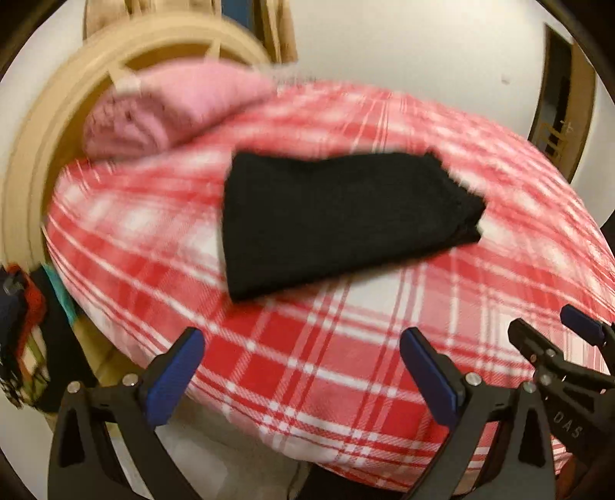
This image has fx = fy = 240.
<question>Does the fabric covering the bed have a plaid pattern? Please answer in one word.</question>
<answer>Yes</answer>
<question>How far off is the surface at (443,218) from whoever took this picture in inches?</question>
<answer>8.8 inches or so.</answer>
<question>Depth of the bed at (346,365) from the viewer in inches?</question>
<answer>Estimated at 6.9 inches.</answer>
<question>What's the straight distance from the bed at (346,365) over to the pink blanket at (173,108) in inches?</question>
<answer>21.0 inches</answer>
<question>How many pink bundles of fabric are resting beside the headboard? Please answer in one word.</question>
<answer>One</answer>
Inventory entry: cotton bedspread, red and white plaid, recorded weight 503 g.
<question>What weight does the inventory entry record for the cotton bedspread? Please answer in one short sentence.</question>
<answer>The recorded weight of the cotton bedspread is 503 g.</answer>
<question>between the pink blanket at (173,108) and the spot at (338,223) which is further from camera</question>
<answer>The pink blanket is further.</answer>
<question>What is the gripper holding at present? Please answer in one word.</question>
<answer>Nothing</answer>
